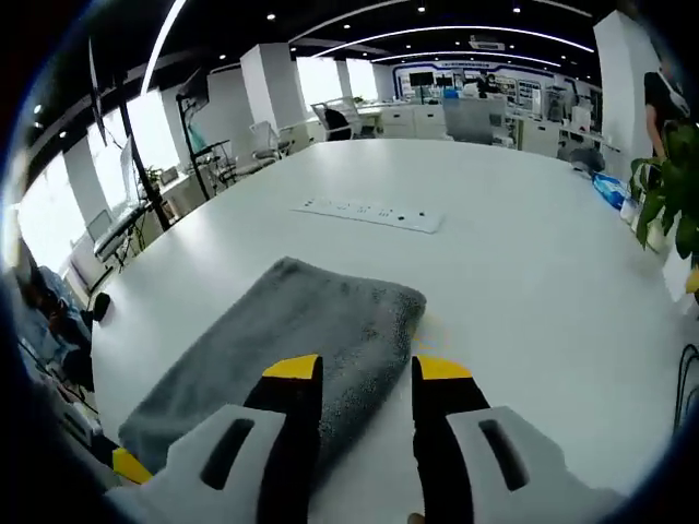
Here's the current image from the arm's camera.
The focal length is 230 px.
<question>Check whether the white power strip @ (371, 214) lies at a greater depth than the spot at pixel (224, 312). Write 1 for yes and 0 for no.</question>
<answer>1</answer>
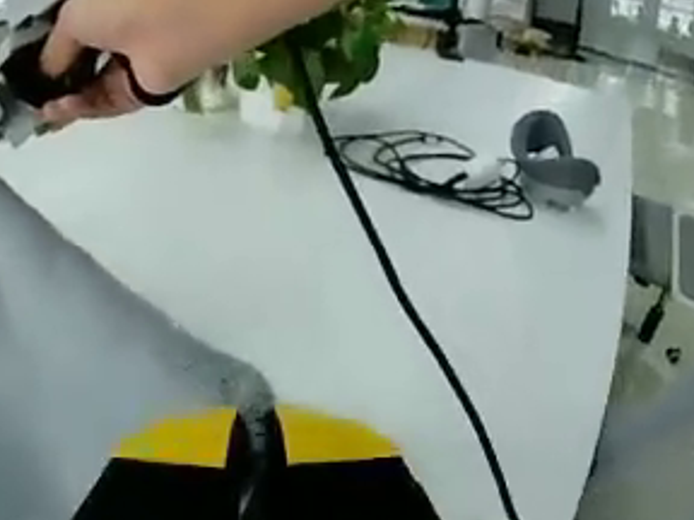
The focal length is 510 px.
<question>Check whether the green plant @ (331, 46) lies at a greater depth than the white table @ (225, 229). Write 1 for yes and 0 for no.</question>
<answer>1</answer>
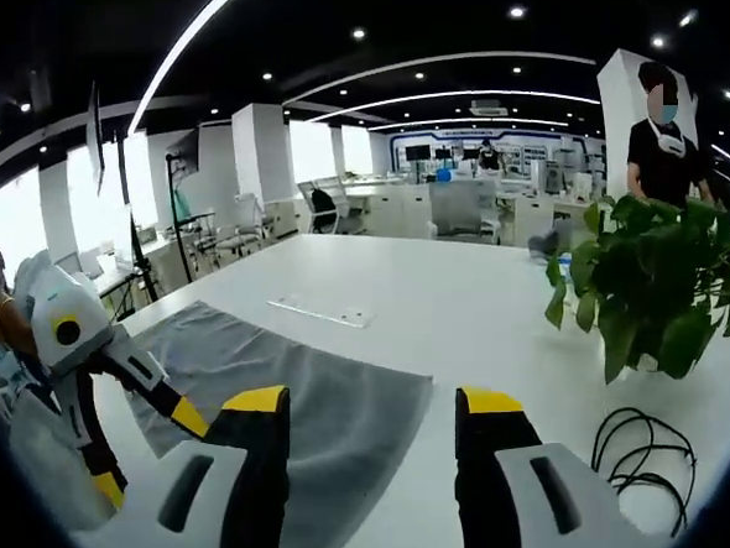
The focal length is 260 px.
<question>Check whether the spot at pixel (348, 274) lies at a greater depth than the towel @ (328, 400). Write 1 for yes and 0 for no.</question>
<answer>1</answer>
